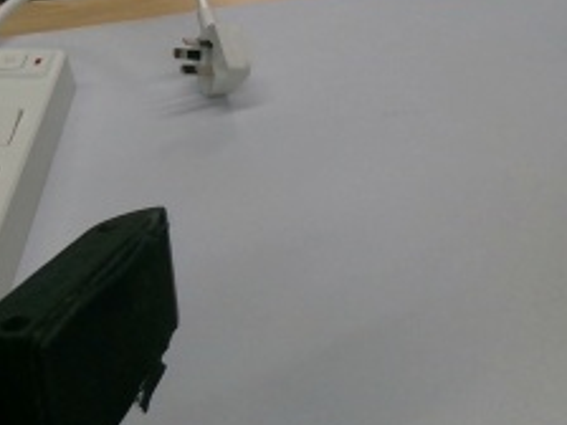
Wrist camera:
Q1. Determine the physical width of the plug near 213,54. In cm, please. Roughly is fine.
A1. Looks like 4 cm.

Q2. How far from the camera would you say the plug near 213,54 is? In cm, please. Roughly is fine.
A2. It's roughly 33 cm from the lens.

